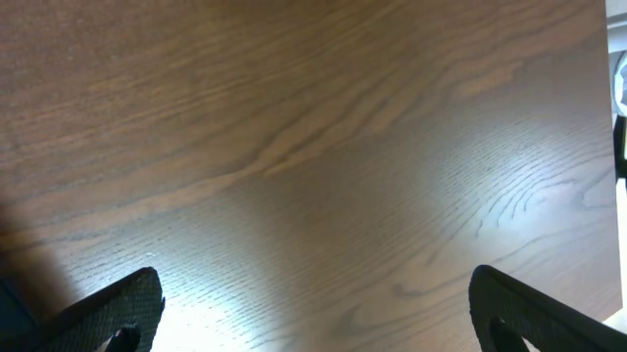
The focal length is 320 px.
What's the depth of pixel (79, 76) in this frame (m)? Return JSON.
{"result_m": 0.245}
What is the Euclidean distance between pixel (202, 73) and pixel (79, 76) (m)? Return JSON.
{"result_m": 0.091}
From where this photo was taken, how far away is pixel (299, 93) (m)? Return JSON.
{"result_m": 0.302}
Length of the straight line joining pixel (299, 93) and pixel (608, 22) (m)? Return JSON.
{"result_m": 0.444}
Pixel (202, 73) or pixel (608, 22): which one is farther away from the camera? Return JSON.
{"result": "pixel (608, 22)"}
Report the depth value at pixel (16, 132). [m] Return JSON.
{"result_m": 0.238}
